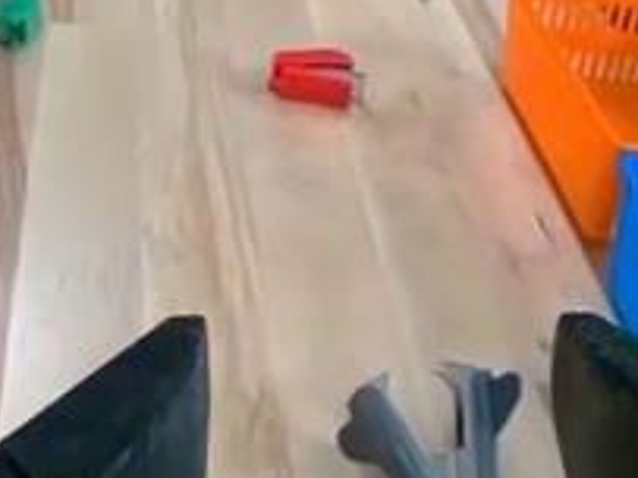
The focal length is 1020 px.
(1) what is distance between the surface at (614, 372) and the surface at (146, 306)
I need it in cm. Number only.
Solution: 28.0
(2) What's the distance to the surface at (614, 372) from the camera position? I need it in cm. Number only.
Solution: 9.1
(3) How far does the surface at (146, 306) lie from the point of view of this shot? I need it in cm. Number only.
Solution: 35.7
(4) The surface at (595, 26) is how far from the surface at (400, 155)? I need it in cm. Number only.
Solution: 13.8
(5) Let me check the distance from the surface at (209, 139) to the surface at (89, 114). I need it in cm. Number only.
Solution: 5.3
